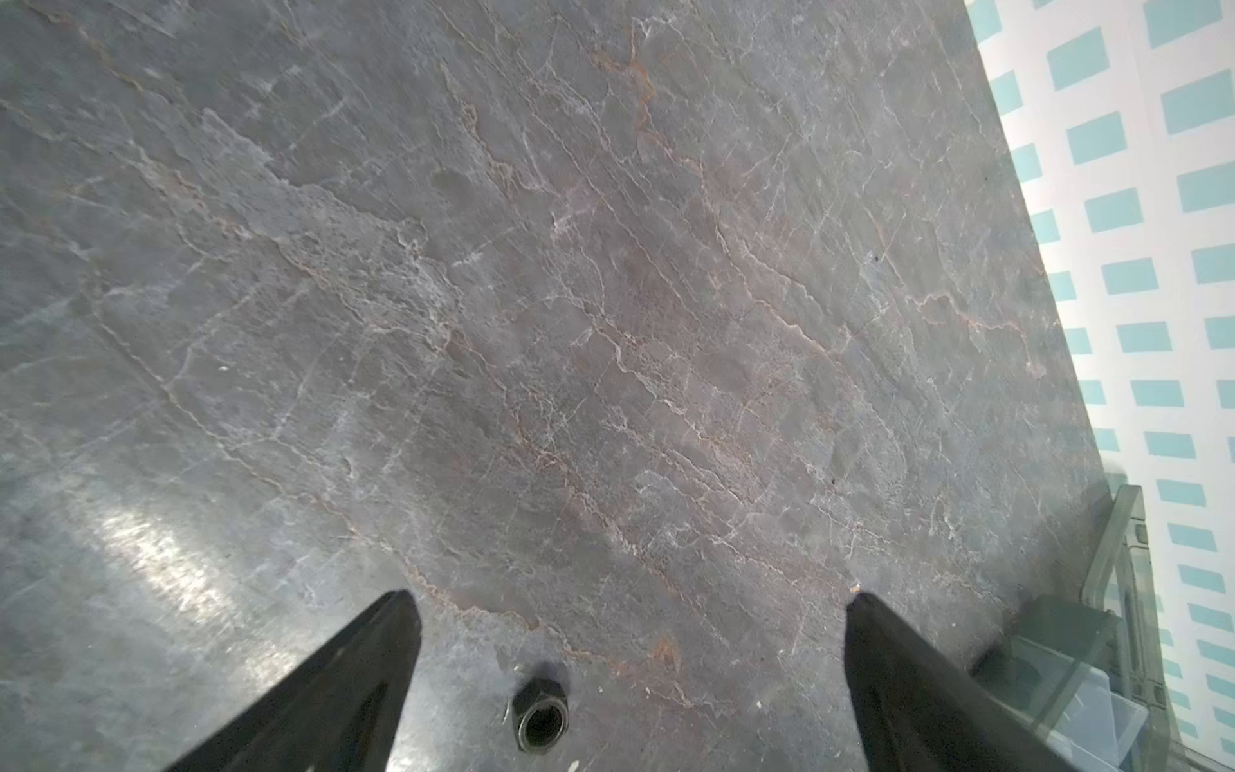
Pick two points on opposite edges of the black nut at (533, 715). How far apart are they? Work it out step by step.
Actual span ≈ 2.2 cm
Edge pixels: (514, 718), (568, 712)
Span in the image = sqrt((568 - 514)^2 + (718 - 712)^2) = 54 px
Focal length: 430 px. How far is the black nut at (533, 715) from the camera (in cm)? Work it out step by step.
Depth = focal length * actual span / span in the image = 430 * 2.2 / 54 = 17.5 cm
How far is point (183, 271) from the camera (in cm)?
13.3
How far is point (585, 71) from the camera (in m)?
0.192
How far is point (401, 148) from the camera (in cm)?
16.0
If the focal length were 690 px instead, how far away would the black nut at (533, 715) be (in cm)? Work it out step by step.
Depth = focal length * actual span / span in the image = 690 * 2.2 / 54 = 28.1 cm
